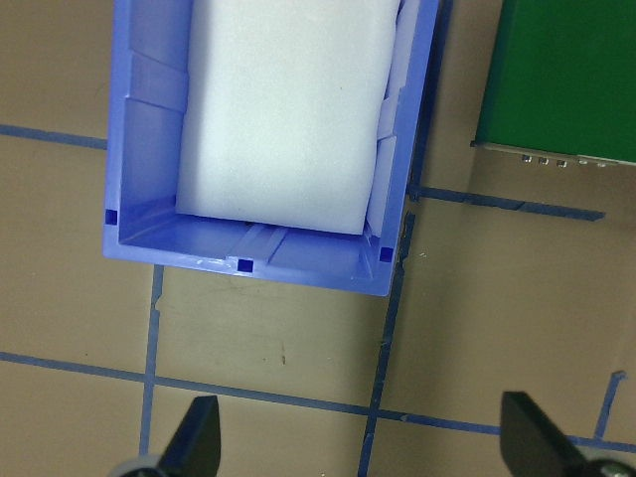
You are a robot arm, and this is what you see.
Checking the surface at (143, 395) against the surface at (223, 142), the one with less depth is the surface at (223, 142).
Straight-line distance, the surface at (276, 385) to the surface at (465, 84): 35.0cm.
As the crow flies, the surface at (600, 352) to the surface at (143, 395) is 47.6cm.
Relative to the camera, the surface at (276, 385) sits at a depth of 48.3cm.
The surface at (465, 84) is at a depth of 41.8cm.
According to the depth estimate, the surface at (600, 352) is 46.2cm from the camera.
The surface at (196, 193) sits 41.4cm from the camera.
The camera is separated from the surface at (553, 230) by 44.1cm.
